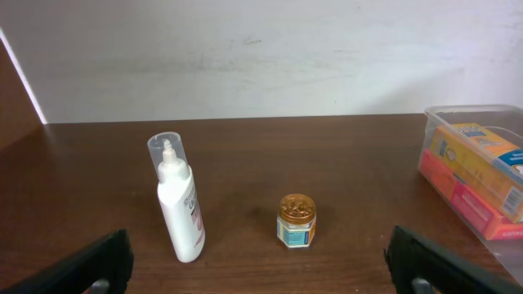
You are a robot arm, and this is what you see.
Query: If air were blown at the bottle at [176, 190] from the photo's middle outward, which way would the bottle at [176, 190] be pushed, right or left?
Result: left
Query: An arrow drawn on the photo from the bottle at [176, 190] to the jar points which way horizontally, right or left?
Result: right
